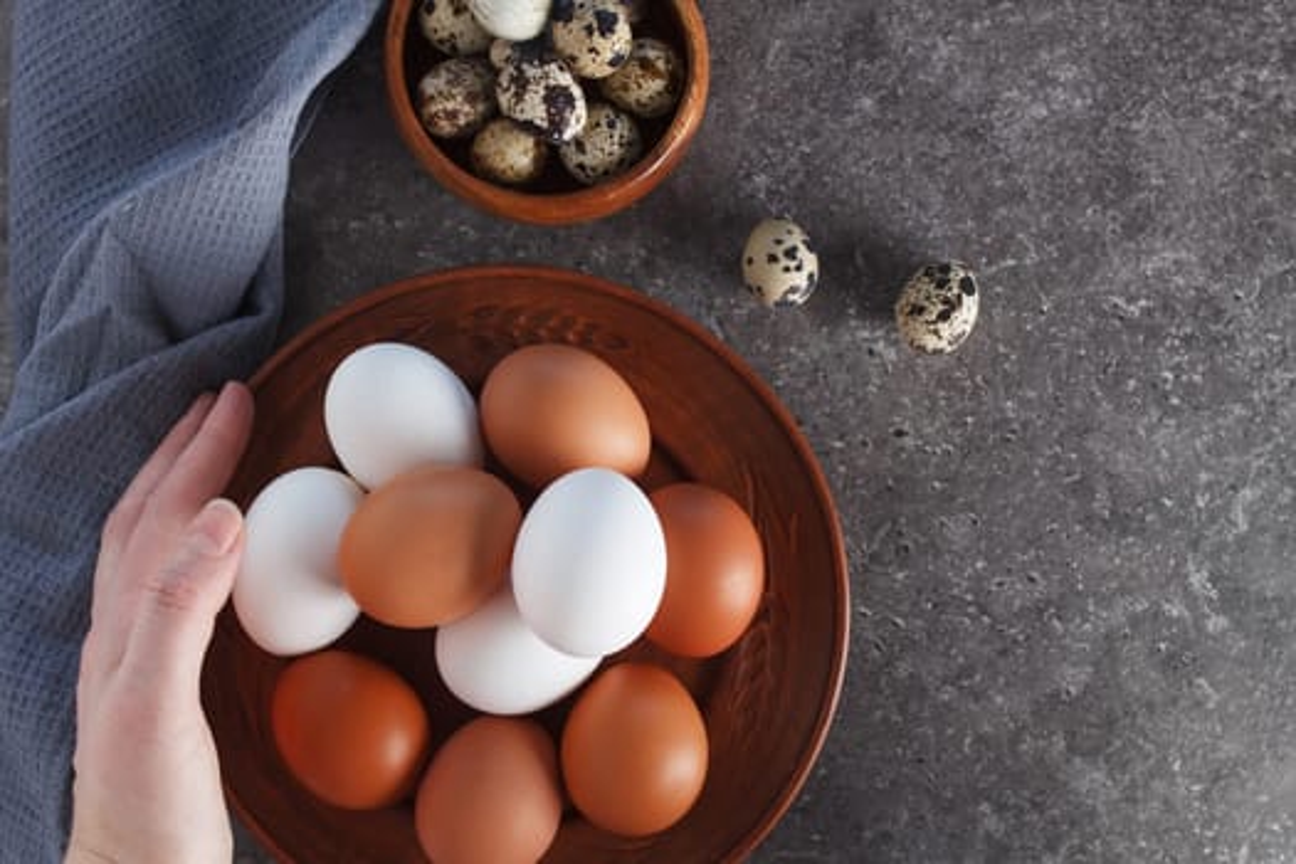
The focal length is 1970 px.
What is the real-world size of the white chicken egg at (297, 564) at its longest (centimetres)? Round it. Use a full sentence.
Judging from the image, the white chicken egg at (297, 564) is about 5 centimetres long.

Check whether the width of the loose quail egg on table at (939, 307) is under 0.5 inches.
no

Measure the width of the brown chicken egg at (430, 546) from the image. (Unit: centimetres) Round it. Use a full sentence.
To fit around the brown chicken egg at (430, 546), the fingers should spread 4 centimetres.

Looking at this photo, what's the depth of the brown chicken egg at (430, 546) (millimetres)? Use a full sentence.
From the viewpoint of this photo, the brown chicken egg at (430, 546) is 553 millimetres away.

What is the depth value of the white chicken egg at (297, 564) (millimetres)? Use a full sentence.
The distance between the lens and the white chicken egg at (297, 564) is 569 millimetres.

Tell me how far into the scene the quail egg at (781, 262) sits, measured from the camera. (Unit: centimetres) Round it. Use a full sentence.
The quail egg at (781, 262) is at a depth of 63 centimetres.

